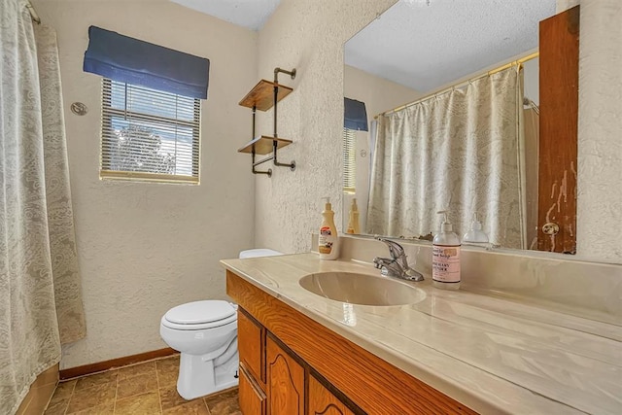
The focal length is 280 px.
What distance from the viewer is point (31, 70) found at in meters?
1.36

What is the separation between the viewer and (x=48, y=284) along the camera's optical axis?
143 cm

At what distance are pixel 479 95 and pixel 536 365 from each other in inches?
30.4

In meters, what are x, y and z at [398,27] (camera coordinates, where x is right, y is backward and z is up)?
(0.35, -1.09, 0.71)

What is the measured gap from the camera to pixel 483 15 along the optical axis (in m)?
0.85

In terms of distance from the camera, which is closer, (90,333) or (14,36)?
(14,36)

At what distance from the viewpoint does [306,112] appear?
162 centimetres

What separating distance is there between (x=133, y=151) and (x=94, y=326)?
114cm

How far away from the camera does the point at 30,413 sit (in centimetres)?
127

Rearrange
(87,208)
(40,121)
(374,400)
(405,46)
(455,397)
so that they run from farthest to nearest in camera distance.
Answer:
1. (87,208)
2. (40,121)
3. (405,46)
4. (374,400)
5. (455,397)

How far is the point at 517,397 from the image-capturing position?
323 millimetres

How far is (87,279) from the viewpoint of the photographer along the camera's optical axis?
1.71 m

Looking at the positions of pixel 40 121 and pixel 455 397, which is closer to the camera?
pixel 455 397

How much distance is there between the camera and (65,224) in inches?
62.6

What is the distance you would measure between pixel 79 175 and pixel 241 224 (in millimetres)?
1060

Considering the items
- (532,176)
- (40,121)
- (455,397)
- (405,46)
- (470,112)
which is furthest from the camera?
(40,121)

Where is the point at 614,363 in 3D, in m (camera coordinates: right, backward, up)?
(0.45, -0.41, -0.23)

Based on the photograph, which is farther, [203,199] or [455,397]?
[203,199]

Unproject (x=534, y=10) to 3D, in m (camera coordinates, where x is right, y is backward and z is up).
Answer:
(0.59, -0.73, 0.52)

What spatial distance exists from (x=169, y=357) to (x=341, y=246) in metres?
1.56

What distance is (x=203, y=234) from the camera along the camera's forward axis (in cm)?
206

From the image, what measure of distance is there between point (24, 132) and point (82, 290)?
0.93 metres

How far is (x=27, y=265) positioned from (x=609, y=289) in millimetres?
2129
